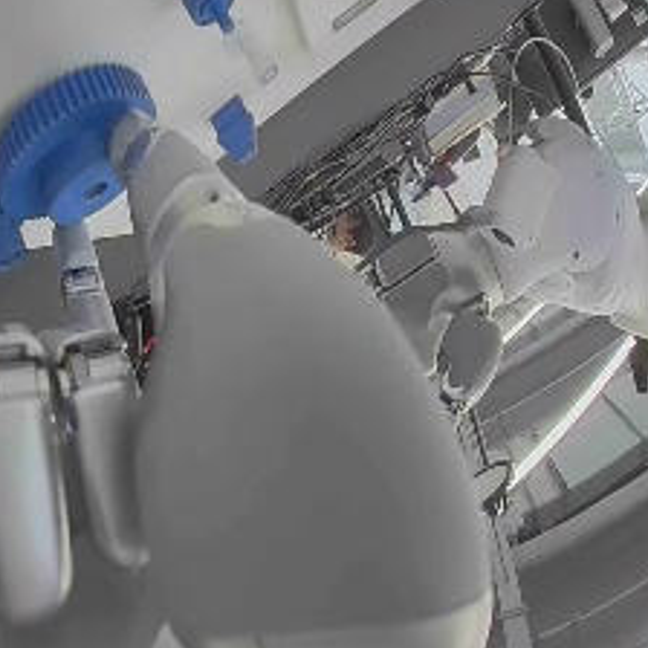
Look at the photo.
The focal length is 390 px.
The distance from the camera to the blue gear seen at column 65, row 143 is 88 mm.
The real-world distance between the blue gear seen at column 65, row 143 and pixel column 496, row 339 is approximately 265 mm.
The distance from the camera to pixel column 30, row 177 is 88 mm.
